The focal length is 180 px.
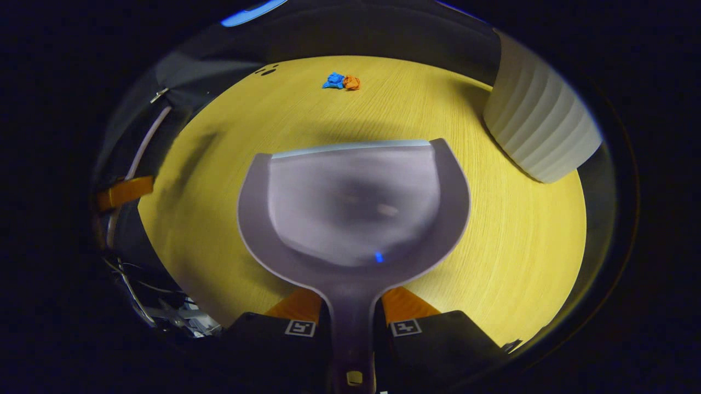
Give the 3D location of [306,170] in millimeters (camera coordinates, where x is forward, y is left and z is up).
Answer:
(181, 48, 37)

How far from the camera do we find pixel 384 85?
25.2 centimetres

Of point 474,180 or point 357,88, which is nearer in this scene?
point 474,180

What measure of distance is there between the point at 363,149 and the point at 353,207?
0.070m

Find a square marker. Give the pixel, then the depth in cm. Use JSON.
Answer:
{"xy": [406, 327], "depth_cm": 6.1}

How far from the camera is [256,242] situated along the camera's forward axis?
12.8 cm

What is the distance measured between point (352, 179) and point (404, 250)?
0.093 metres

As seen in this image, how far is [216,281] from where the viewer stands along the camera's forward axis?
0.484ft

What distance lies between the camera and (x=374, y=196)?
16.8cm

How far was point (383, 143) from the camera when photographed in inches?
7.01

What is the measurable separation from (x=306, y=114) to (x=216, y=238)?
9.35 inches

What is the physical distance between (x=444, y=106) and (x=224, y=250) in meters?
0.393

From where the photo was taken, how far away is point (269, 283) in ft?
0.475

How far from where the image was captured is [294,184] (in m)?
0.178

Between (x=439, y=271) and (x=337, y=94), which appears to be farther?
(x=337, y=94)

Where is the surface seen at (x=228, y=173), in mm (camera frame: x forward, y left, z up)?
(203, 175, 45)

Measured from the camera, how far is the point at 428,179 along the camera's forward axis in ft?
0.543
